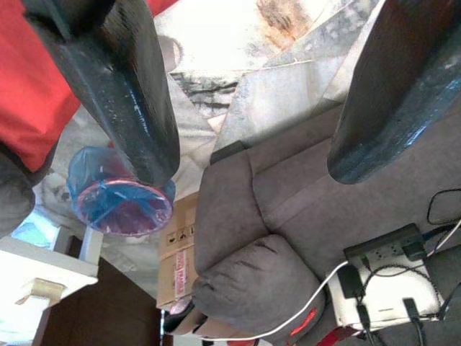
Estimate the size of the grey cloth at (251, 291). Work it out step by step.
Real span ≈ 26.8 cm
Endpoints: (214, 317), (299, 258)
Apparent span = √((299 - 214)² + (317 - 258)²) = 103 px
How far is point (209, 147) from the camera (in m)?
1.057
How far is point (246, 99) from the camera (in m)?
0.932
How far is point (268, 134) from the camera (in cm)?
104.5
